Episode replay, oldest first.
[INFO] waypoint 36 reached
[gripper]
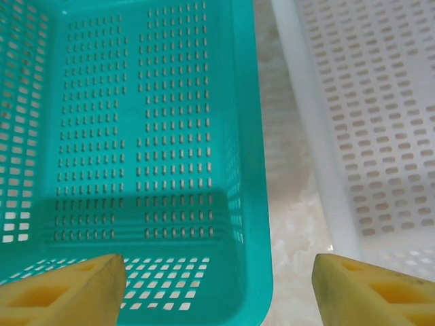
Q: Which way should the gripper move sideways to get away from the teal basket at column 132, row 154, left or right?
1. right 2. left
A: 1.
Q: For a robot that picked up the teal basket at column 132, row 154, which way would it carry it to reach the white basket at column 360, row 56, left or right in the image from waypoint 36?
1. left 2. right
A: 2.
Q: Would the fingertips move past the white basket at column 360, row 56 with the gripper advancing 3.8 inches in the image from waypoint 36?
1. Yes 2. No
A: 2.
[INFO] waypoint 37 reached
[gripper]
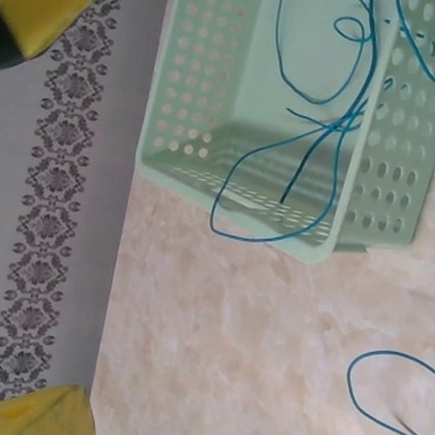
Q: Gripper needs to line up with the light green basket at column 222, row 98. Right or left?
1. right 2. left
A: 2.
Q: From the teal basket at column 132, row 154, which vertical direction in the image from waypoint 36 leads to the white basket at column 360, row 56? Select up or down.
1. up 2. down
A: 1.
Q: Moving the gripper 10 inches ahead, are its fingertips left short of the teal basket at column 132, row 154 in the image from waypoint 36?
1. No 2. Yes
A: 1.
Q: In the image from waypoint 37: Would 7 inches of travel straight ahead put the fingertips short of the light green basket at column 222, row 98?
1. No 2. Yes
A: 2.
